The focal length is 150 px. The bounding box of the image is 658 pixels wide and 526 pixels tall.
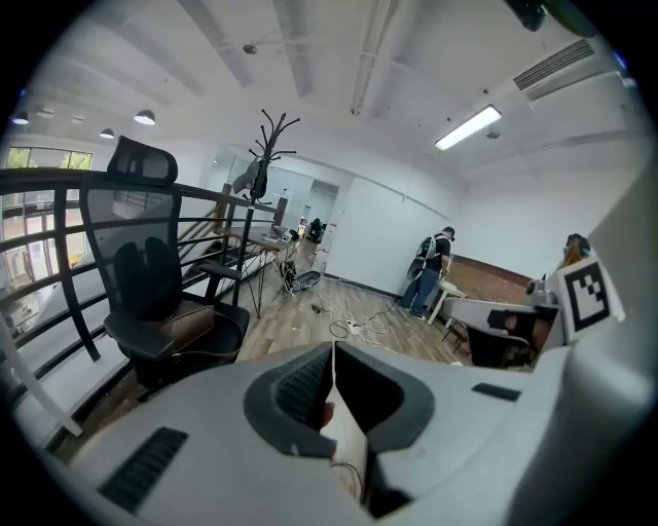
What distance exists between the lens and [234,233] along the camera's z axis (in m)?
1.112

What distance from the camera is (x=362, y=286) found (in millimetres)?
3207

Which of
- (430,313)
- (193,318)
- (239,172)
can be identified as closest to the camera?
(193,318)

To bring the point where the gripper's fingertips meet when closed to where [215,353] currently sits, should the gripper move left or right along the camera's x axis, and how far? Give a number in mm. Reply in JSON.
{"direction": "left", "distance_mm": 420}

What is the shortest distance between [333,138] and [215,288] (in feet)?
10.403

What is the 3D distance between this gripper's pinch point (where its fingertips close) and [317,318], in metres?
1.674

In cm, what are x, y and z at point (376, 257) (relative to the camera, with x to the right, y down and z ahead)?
(90.7, -14.9, 307.5)

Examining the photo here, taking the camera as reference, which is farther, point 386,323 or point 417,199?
point 417,199

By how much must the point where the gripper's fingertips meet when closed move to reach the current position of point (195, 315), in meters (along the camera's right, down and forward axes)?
(-0.537, 0.146, 0.361)

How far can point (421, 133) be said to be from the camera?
2045 millimetres

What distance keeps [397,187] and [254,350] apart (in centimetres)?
332.2

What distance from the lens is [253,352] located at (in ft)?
3.156

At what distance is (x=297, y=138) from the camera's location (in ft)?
8.181

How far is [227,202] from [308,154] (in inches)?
83.94

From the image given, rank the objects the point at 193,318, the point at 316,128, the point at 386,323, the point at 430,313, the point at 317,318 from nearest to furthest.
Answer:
the point at 193,318, the point at 317,318, the point at 386,323, the point at 316,128, the point at 430,313

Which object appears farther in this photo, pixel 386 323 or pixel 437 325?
pixel 437 325

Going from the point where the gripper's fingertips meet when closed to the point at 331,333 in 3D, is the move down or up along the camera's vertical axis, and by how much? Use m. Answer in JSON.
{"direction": "down", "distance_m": 0.662}

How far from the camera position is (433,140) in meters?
2.075

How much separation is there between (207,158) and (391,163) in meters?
4.074

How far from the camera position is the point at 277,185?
3919mm

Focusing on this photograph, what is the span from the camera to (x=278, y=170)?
12.494ft

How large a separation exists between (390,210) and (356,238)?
0.894m

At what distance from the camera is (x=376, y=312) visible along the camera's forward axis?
2.319 metres

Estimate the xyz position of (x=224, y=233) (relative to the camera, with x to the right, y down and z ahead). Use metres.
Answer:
(-0.864, -0.250, 1.089)

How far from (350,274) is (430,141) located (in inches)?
121.15

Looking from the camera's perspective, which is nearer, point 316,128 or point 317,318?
point 317,318

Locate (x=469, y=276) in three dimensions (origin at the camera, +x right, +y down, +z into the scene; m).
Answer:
(2.660, 0.237, 2.427)
